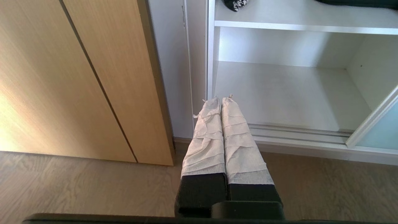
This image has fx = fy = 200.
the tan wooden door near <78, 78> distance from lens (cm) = 52.6
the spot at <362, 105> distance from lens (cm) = 99.1
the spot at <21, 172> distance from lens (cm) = 86.9
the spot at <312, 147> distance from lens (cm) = 85.1
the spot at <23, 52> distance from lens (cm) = 48.6
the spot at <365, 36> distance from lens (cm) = 101.9
